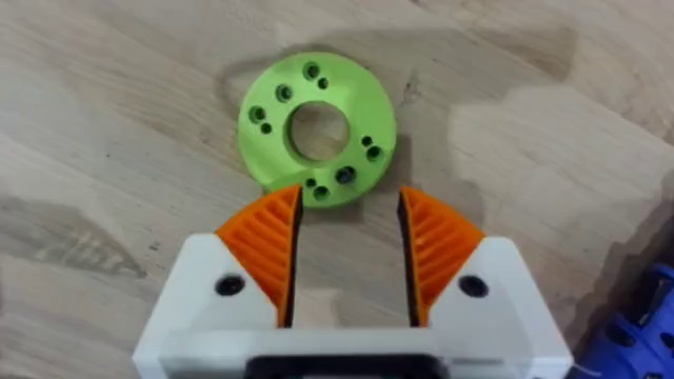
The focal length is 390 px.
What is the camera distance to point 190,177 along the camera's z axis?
244 millimetres

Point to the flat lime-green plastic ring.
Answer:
[317,130]

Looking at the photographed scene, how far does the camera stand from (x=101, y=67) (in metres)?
0.227

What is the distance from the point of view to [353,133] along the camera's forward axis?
216 mm

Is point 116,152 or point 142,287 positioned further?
point 142,287

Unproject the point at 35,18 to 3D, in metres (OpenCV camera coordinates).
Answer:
(-0.175, -0.095, 0.220)

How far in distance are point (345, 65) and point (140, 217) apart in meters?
0.164

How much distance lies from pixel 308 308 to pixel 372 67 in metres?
0.166

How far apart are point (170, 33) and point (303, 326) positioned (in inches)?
8.23

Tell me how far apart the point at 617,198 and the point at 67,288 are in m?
0.372

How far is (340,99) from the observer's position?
0.694 ft

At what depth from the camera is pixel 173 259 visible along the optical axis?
25.9 cm

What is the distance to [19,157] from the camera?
0.241 meters

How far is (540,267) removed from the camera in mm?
259

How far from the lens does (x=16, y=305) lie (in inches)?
10.57

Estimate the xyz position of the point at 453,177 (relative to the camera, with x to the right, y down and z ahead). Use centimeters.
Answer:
(7.1, -0.4, 24.3)

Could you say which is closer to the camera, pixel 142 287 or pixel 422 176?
pixel 422 176
